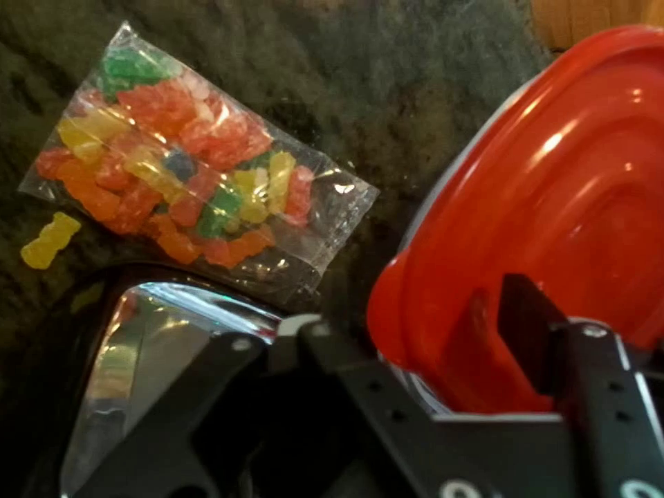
Weighing the spot at (523, 93) against the spot at (166, 176) for camera distance, the nearer is the spot at (523, 93).
Looking through the camera, the spot at (345, 309) is about 10.7 inches away.
The red lid at (615, 221) lies at roughly 7.4 inches from the camera.
Looking through the camera, the spot at (427, 97) is about 10.1 inches away.
In the real scene, the spot at (345, 309) and the spot at (427, 97) are separated by 4.6 inches, point to point.
The range from the camera to the spot at (382, 83) is 9.9 inches.
In the depth comparison of the spot at (429, 123) and the spot at (137, 203), the closer one is the spot at (137, 203).
As the crow flies, the spot at (166, 176) to the red lid at (615, 221) is 7.2 inches.
